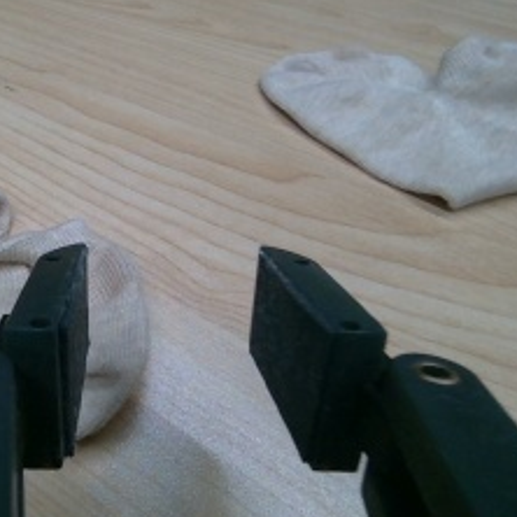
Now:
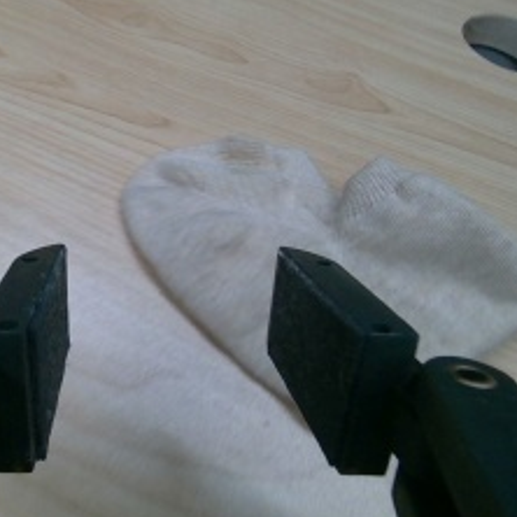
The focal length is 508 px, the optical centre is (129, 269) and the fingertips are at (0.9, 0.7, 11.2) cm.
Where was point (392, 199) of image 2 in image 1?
[481, 58]
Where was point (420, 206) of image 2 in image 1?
[506, 59]
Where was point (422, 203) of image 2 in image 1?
[508, 58]
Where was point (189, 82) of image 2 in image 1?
[300, 23]
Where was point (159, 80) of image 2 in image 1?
[276, 22]
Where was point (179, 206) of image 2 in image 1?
[307, 79]
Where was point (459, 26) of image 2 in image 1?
out of view
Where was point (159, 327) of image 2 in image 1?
[298, 151]
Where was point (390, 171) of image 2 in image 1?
[478, 40]
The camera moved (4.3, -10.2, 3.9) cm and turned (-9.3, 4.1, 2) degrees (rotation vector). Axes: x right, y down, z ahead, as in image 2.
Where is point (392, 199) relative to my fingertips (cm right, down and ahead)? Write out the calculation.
Same point in image 1: (481, 58)
Lens distortion: small
With the camera's turn undone = (481, 58) rotated by (9.3, -4.1, -2) degrees = (448, -46)
Parallax in y = -46 - 199 = -245 px
Pixels from centre = -46 - 269 = -315 px
Depth = (focal length * move down - pixels from centre * move ahead) / parallax = (508 * (-10.2) - (-315) * 3.9) / (-245) = (-5181.6 - (-1228.5)) / (-245) = -3953.1 / (-245) = 16.1 cm
Right of the camera = (x - centre x) * depth / focal length = (392 - 129) * 16.1 / 508 = 8.3 cm
Down from the camera = (y - centre y) * depth / focal length = (199 - 269) * 16.1 / 508 = -2.2 cm
Offset = (right, down, depth) - fingertips = (8.3, -2.2, 16.1) - (0.9, 0.7, 11.2) = (7.4, -2.9, 4.9) cm
Would closing now pinch that exact spot? no
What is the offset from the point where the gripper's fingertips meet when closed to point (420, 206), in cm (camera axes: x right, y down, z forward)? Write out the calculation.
Same point in image 1: (506, 59)
Lens distortion: small
With the camera's turn undone = (506, 59) rotated by (9.3, -4.1, -2) degrees = (472, -45)
Parallax in y = -45 - 206 = -251 px
Pixels from centre = -45 - 269 = -314 px
Depth = (focal length * move down - pixels from centre * move ahead) / parallax = (508 * (-10.2) - (-314) * 3.9) / (-251) = (-5181.6 - (-1224.6)) / (-251) = -3957 / (-251) = 15.8 cm
Right of the camera = (x - centre x) * depth / focal length = (420 - 129) * 15.8 / 508 = 9.1 cm
Down from the camera = (y - centre y) * depth / focal length = (206 - 269) * 15.8 / 508 = -2.0 cm
Offset = (right, down, depth) - fingertips = (9.1, -2.0, 15.8) - (0.9, 0.7, 11.2) = (8.2, -2.7, 4.6) cm
Would closing now pinch that exact spot? no
